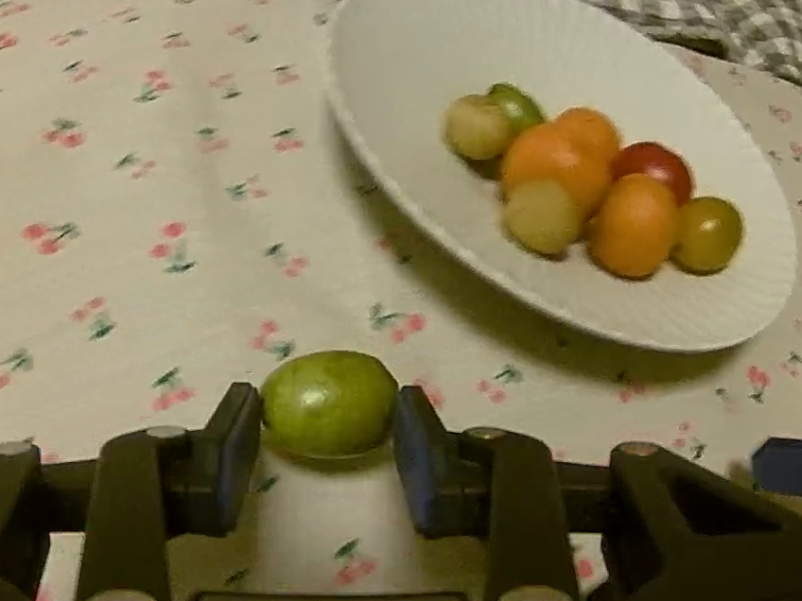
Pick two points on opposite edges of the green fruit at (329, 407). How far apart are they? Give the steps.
Physical span ≈ 2.6 cm
Opposite edges: (329, 351), (329, 464)
Span in pixels = 464 − 351 = 113 px
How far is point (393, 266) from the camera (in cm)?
24.2
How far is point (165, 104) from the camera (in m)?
0.26
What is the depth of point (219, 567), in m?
0.16
